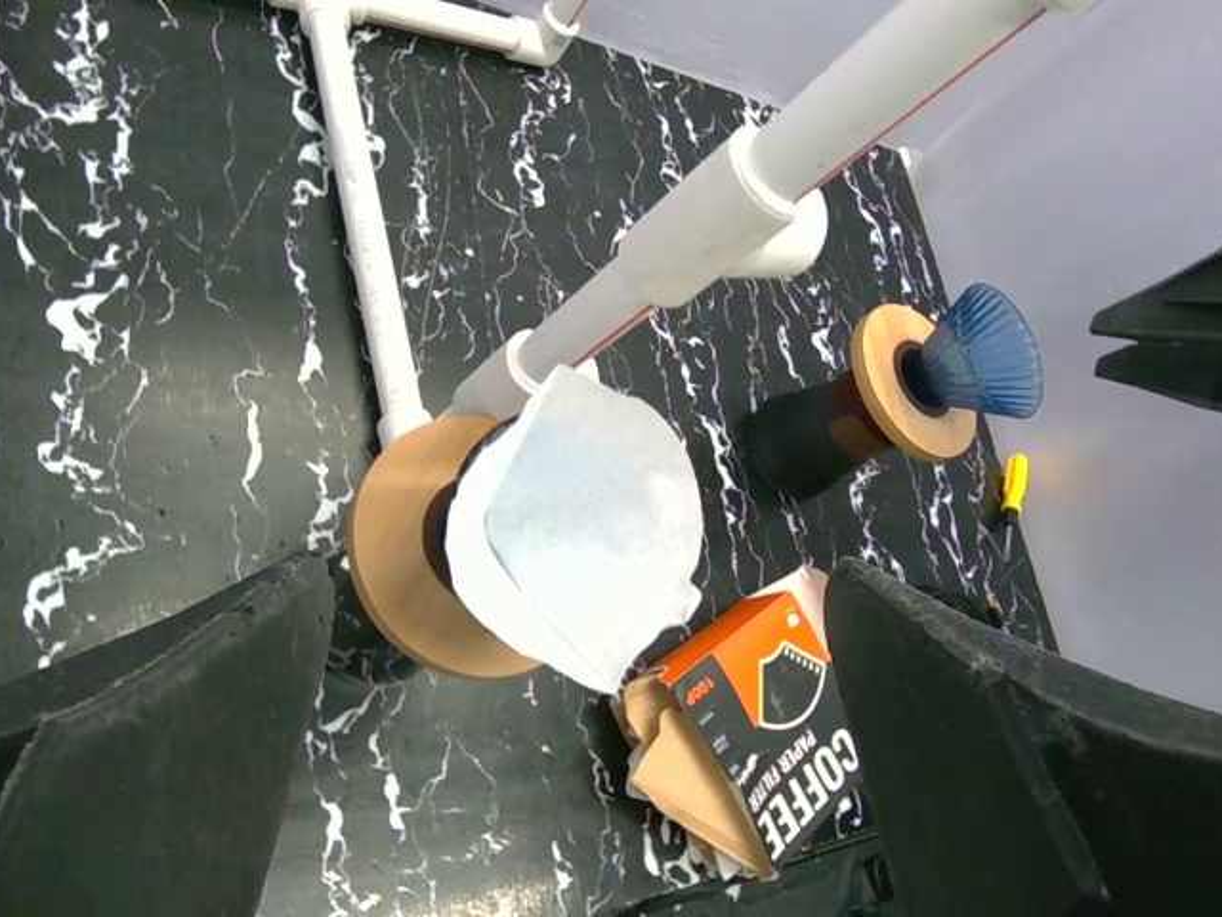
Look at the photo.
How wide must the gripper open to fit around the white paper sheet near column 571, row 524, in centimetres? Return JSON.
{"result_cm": 9.4}

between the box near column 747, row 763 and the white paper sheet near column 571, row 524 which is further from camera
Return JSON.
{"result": "box"}

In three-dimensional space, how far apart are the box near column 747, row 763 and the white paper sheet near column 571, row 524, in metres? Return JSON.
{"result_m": 0.250}

